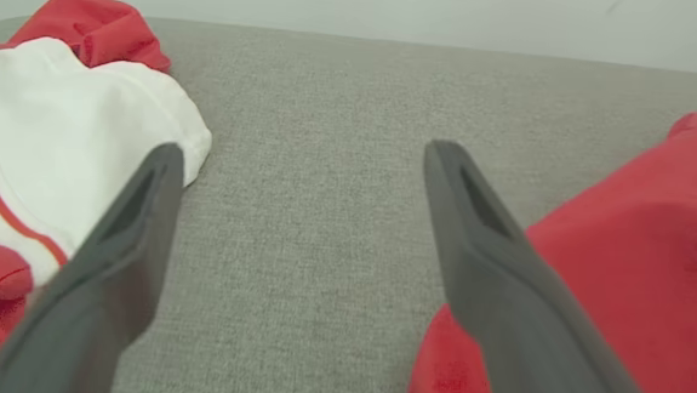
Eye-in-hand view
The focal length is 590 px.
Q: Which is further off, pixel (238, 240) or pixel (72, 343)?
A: Pixel (238, 240) is further.
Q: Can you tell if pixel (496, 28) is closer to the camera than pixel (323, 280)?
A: No
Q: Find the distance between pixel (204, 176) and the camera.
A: Close to 282 millimetres.
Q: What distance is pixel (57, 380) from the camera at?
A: About 66 millimetres from the camera.
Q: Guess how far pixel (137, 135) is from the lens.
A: Around 253 millimetres.
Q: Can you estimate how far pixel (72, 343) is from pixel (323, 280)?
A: Just about 174 millimetres.
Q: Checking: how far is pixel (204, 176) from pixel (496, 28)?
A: roughly 447 millimetres
